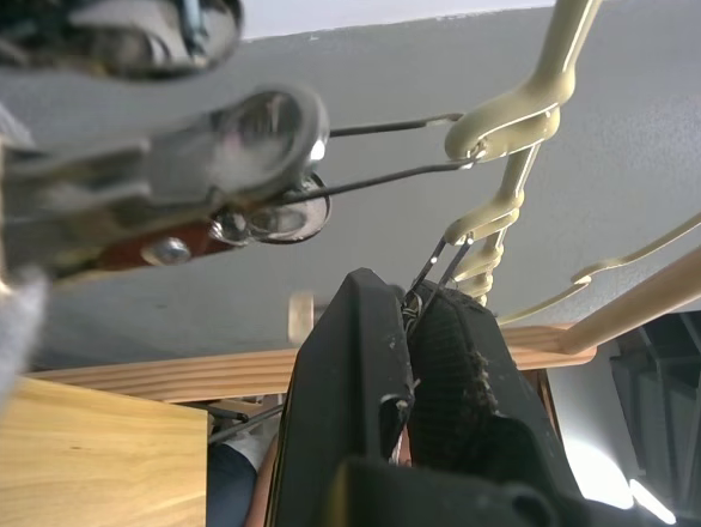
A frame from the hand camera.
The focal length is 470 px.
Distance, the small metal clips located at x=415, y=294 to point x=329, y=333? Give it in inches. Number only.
1.0
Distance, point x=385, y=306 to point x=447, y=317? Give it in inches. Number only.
0.4
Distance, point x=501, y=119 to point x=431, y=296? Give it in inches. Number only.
1.4
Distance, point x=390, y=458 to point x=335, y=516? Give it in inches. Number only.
0.8
